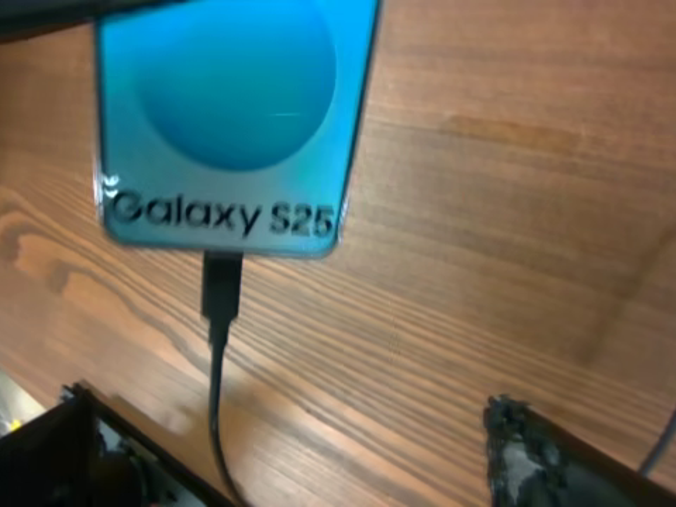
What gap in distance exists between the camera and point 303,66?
0.11m

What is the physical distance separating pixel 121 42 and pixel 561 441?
124mm

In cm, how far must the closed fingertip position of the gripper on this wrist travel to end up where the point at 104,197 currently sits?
7.6

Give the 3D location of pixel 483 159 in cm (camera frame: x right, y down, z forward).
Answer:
(10.0, -6.5, 32.7)

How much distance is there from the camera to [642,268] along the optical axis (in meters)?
0.28

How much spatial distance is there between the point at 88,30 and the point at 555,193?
571 mm

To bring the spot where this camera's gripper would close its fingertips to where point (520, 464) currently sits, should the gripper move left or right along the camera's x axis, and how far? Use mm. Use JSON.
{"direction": "right", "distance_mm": 42}

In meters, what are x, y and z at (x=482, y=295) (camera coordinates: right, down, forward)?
(0.097, 0.028, 0.321)

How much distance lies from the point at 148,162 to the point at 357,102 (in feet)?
0.19

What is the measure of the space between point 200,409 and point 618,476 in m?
0.41

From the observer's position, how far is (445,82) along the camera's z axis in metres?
0.34

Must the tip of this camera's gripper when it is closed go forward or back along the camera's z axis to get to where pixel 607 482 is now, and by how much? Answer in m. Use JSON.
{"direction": "back", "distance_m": 0.029}

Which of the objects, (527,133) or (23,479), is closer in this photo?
(23,479)

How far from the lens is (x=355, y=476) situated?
0.35m

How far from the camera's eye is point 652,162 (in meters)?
0.28

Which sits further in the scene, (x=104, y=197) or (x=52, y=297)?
(x=52, y=297)

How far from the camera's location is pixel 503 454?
9.3 centimetres

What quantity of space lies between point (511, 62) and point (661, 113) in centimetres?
9.3

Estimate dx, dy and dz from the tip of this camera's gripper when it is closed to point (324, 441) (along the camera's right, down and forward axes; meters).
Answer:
(-0.002, 0.116, 0.272)

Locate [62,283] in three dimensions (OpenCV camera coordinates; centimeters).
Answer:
(-34.3, 3.8, 53.7)

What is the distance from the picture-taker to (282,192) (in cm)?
12.5

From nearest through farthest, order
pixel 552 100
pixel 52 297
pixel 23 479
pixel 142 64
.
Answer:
pixel 23 479 < pixel 142 64 < pixel 552 100 < pixel 52 297

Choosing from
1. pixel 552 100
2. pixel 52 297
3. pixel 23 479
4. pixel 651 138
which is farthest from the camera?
pixel 52 297

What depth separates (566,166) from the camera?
0.998 feet

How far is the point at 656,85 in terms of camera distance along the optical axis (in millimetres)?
287

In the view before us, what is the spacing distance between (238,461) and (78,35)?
0.55m

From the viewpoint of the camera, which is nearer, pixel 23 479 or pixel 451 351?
pixel 23 479
